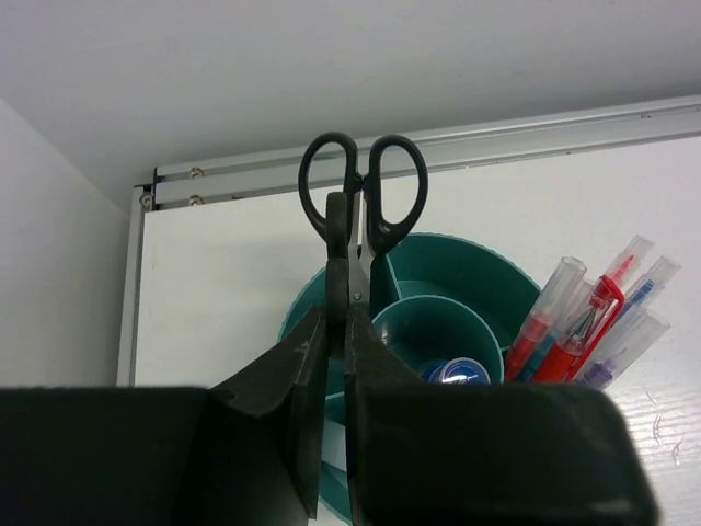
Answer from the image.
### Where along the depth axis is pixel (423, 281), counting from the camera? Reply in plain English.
The estimated depth of pixel (423, 281) from the camera is 0.257 meters.

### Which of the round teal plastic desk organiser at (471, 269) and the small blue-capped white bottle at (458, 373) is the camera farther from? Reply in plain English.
Of the round teal plastic desk organiser at (471, 269) and the small blue-capped white bottle at (458, 373), the one farther from the camera is the round teal plastic desk organiser.

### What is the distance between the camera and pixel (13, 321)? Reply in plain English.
Looking through the camera, pixel (13, 321) is about 0.311 meters away.

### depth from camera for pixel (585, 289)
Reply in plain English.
Seen from the camera, pixel (585, 289) lies at a depth of 0.171 meters.

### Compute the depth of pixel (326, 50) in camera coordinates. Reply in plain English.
The camera sees pixel (326, 50) at a depth of 0.329 meters.

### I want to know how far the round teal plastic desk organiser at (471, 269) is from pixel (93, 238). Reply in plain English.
distance from the round teal plastic desk organiser at (471, 269) to pixel (93, 238) is roughly 0.373 meters

